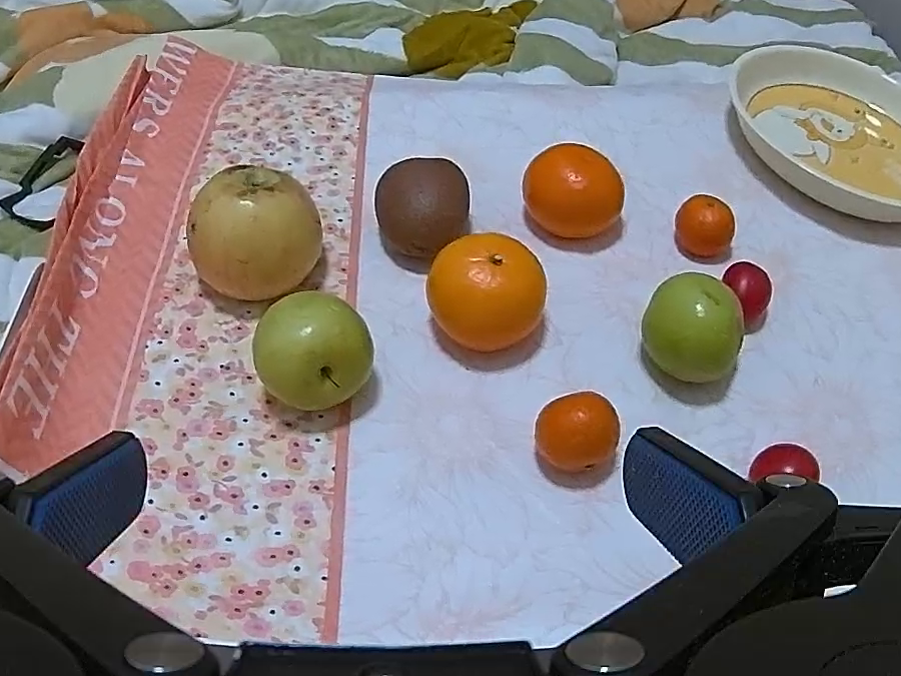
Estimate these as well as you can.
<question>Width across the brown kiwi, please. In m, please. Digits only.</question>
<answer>0.052</answer>
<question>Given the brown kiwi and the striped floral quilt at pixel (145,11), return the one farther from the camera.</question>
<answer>striped floral quilt</answer>
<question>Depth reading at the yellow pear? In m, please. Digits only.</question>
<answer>0.367</answer>
